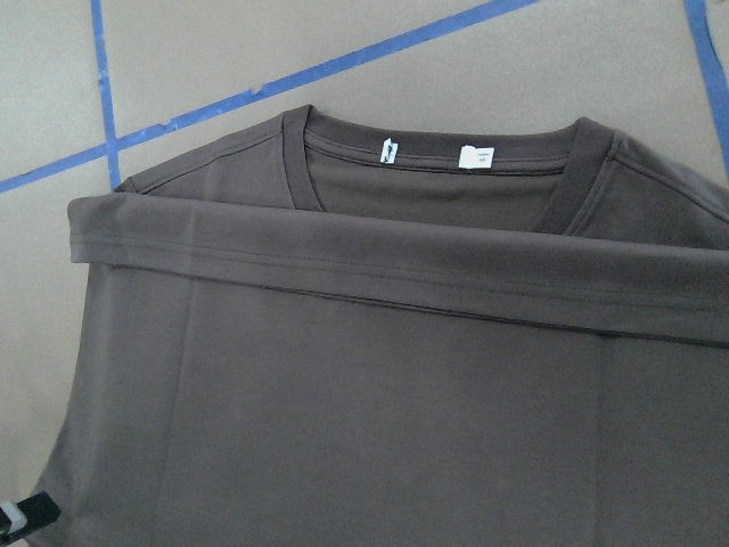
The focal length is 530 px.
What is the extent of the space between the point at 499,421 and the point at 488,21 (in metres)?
0.232

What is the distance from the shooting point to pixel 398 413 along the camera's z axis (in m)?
0.313

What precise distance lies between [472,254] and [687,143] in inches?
4.84

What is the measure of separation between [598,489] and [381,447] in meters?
0.119

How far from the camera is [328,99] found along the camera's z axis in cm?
34.2

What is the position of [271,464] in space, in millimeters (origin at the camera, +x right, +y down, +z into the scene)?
(-60, 123, 338)

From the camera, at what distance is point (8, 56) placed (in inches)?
17.66

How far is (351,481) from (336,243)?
0.146 m

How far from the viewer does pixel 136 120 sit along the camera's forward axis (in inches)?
15.55

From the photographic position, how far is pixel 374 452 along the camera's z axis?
12.42 inches

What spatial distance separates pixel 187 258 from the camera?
370mm

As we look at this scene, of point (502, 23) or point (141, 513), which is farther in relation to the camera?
point (141, 513)

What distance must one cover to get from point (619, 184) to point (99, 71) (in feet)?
1.258

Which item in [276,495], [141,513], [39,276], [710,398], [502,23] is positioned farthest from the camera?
[39,276]

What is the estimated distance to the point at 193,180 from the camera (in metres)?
0.371

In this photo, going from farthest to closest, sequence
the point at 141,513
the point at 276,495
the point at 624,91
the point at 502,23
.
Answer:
the point at 141,513
the point at 276,495
the point at 502,23
the point at 624,91

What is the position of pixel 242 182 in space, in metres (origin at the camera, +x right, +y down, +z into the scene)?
(-0.084, -0.060, 0.356)

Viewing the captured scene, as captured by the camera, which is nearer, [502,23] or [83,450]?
[502,23]

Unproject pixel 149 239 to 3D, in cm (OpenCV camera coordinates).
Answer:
(-15.7, -2.3, 38.2)

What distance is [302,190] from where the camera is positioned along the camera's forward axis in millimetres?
340

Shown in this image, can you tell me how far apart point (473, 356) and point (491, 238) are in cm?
6.8

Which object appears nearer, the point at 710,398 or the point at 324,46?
the point at 710,398

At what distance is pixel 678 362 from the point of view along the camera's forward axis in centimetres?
26.6
